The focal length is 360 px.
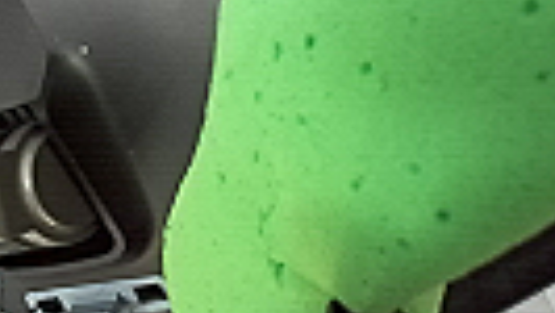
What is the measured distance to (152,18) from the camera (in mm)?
365

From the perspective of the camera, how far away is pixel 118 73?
15.11 inches

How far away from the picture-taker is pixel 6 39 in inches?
15.21

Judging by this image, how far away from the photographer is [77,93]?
0.399 metres

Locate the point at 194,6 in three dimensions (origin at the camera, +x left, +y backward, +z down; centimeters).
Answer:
(8.1, -35.5, -14.7)

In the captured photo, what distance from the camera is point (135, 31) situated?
0.372m

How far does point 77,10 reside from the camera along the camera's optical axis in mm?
372

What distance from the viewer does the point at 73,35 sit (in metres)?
0.381

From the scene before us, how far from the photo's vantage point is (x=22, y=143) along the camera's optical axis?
0.379 m

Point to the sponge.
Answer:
(423, 102)

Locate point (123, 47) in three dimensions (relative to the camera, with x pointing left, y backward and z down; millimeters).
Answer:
(159, -379, -112)
